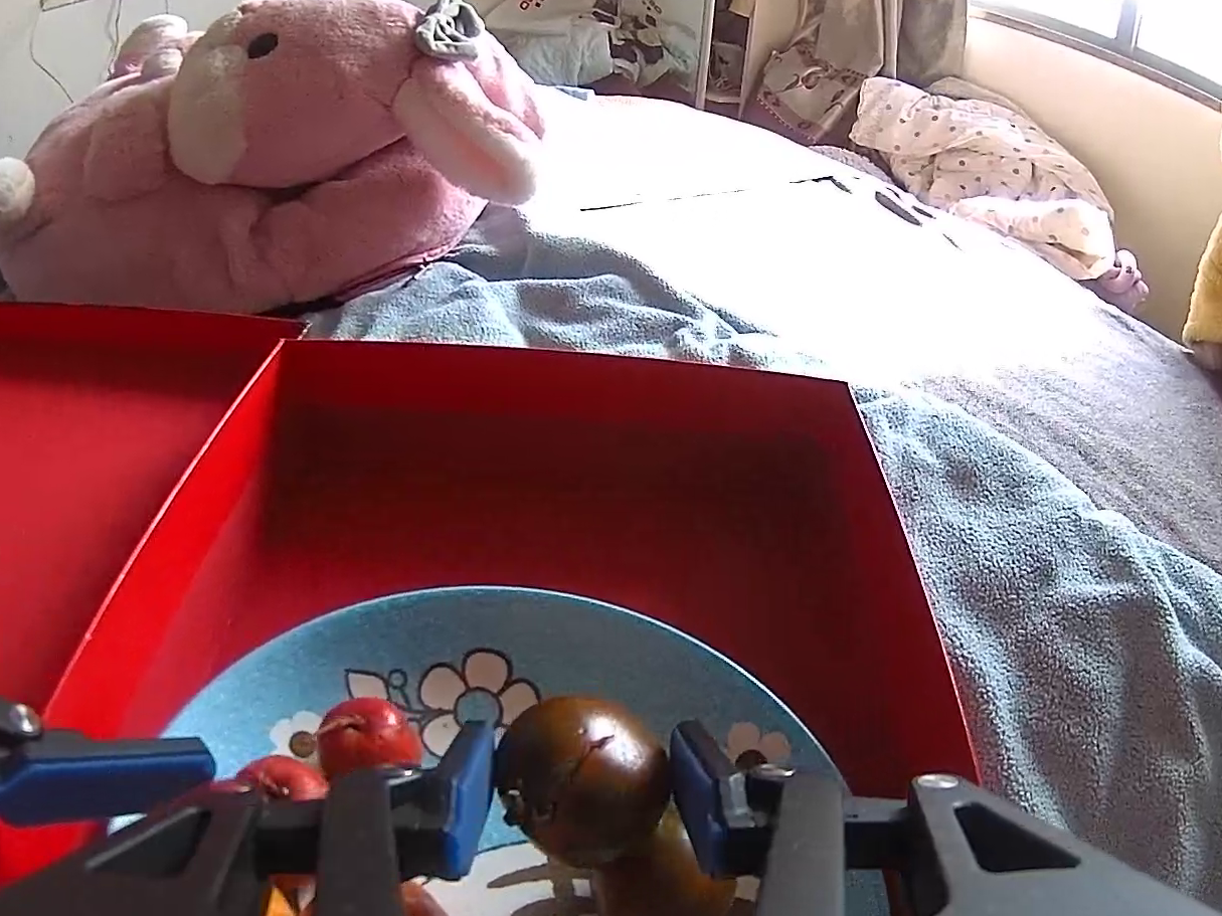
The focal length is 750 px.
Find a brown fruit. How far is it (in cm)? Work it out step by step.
Position in the image: (581, 784)
Opposite edges: (514, 721), (649, 833)
Apparent size = √((649 − 514)² + (833 − 721)²) = 175 px
Actual size ≈ 3.3 cm
Distance from the camera = focal length × actual size ÷ apparent size = 750 × 3.3 ÷ 175 = 14.1 cm
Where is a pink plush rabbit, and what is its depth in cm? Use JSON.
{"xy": [285, 141], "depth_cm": 35.8}
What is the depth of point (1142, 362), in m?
0.629
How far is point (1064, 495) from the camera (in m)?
0.273
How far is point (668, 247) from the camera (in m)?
0.639
